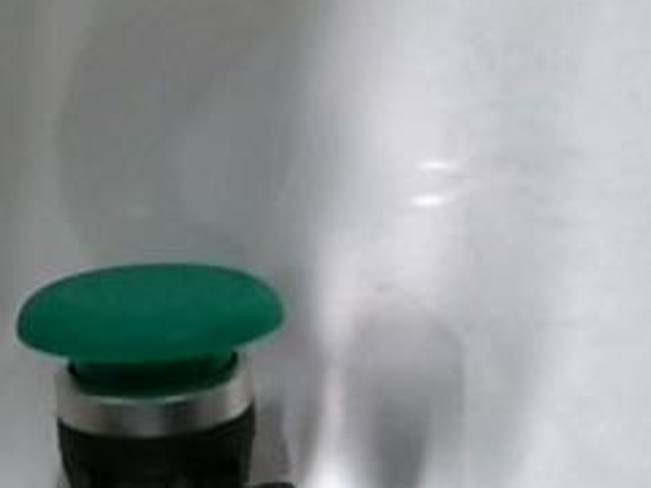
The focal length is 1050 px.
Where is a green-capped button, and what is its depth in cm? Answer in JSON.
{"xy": [134, 323], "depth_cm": 14.8}
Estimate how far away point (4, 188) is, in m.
0.18
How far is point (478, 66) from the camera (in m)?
0.18
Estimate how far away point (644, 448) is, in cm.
18.5
